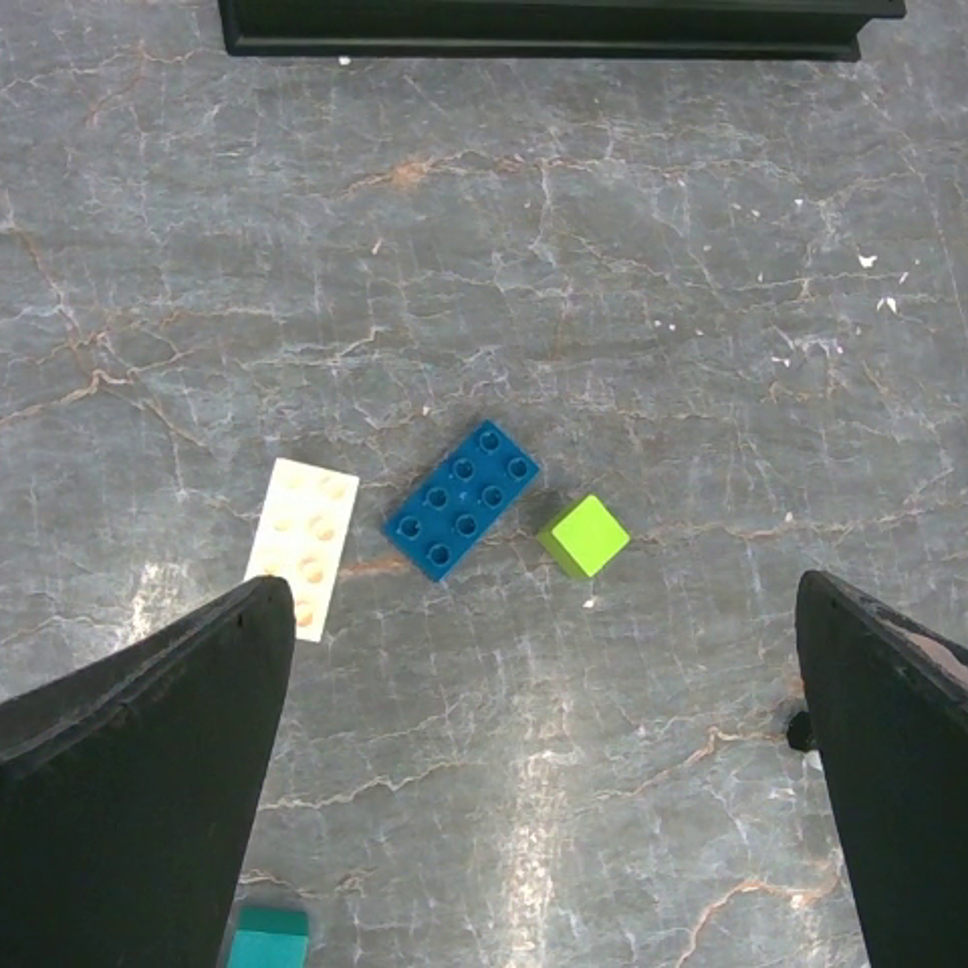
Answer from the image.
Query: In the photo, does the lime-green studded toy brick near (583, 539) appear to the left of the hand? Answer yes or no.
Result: No
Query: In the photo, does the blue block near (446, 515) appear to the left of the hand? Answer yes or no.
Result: Yes
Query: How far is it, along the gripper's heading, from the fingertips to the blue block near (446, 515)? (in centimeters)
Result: Around 13.4 cm
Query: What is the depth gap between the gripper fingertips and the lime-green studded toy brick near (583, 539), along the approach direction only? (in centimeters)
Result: Around 12.5 cm
